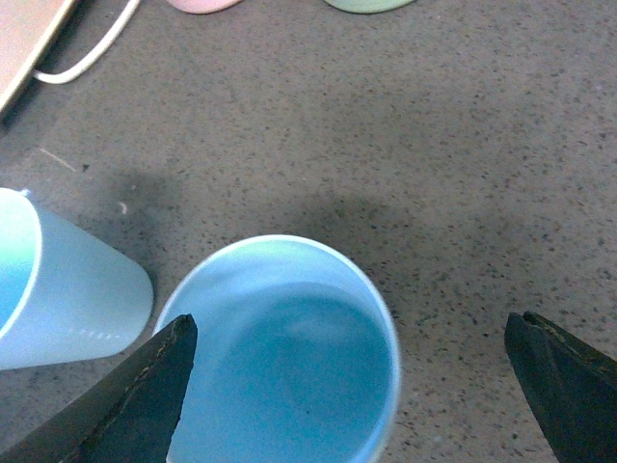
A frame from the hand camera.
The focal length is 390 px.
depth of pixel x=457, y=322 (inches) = 7.0
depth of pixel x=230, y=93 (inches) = 10.3
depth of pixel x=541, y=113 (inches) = 7.8
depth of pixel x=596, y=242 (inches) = 6.8
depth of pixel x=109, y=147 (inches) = 10.9
